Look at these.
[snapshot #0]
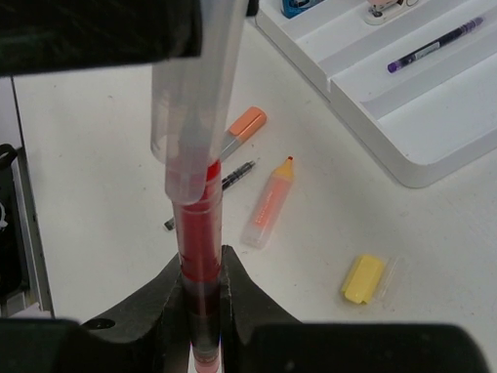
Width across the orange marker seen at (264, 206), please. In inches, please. 0.9 in
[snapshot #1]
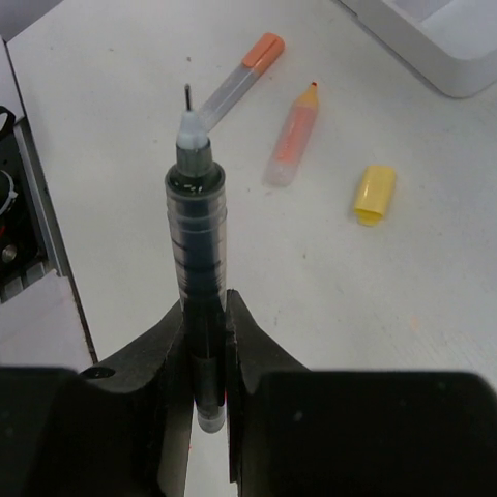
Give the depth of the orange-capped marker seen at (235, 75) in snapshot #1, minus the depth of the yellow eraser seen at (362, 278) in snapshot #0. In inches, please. 3.1 in
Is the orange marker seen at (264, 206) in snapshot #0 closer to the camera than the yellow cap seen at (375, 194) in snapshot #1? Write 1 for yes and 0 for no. 0
